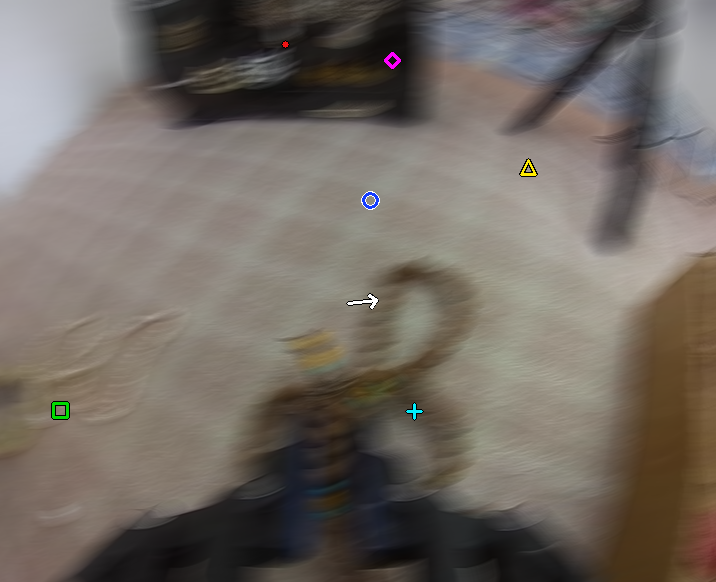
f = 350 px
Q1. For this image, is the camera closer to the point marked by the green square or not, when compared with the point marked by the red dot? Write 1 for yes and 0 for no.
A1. 1

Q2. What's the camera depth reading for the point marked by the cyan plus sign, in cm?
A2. 12.8cm

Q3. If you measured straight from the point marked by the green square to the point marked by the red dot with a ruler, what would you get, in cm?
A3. 28.2cm

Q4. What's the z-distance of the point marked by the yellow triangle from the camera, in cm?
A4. 22.1cm

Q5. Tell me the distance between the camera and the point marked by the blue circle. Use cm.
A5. 19.5cm

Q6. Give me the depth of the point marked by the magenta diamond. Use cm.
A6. 20.5cm

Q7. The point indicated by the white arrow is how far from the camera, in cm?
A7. 15.7cm

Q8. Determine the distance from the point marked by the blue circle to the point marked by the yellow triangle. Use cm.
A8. 12.8cm

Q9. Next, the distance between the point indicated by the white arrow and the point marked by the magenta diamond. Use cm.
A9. 17.7cm

